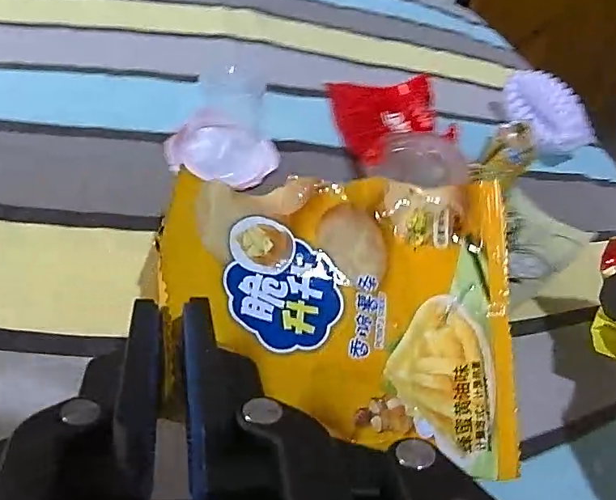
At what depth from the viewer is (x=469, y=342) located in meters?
0.15

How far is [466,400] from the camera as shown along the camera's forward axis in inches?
5.63

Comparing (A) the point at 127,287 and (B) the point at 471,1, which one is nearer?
(A) the point at 127,287

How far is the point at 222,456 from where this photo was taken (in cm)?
7.2

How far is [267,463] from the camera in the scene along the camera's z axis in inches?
2.87

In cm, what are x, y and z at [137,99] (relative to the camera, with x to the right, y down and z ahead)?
(-7.9, -7.1, 21.7)

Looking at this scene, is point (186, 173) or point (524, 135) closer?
point (186, 173)

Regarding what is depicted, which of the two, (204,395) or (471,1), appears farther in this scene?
(471,1)

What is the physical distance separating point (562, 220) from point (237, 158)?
19.7 centimetres

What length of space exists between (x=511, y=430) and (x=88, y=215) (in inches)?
6.22

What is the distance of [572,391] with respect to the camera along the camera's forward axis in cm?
18.8

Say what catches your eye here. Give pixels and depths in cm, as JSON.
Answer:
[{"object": "yellow chip bag", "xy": [362, 308], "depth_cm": 15.4}]

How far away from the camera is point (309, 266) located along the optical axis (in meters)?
0.15

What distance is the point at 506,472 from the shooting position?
128 mm

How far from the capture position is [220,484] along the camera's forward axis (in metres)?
0.07

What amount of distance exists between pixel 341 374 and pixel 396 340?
2.2 cm

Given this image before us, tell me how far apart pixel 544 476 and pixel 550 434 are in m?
0.02

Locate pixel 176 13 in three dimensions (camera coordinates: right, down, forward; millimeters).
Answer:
(-80, -154, 289)
